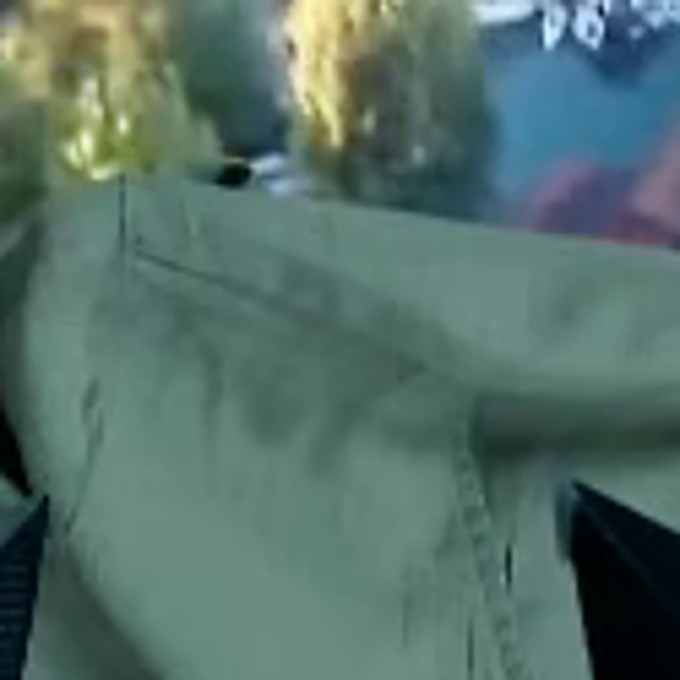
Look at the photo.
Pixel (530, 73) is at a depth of 13.3 in.
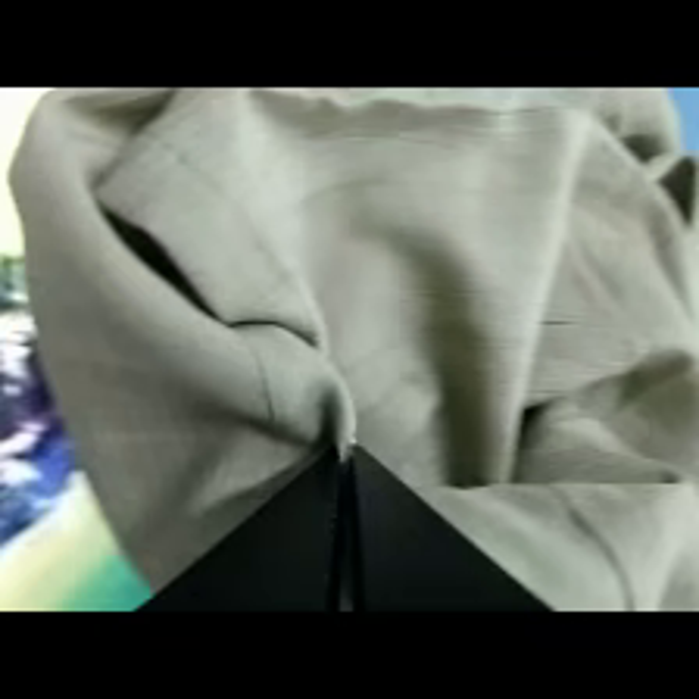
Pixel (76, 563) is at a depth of 6.5 in.
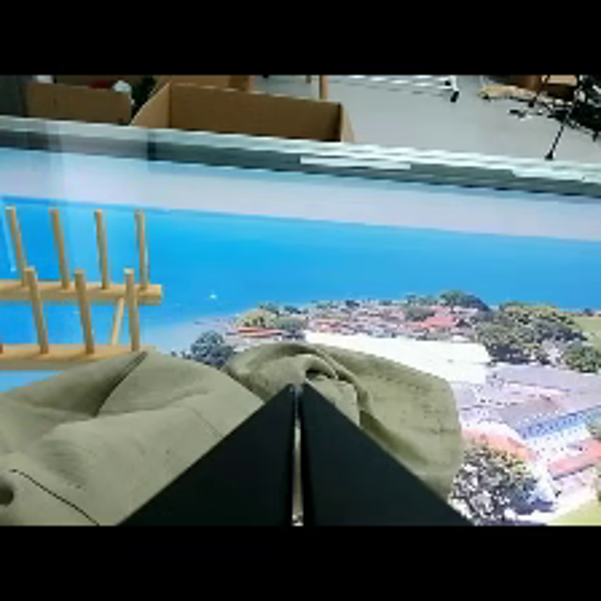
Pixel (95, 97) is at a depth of 92.9 in.
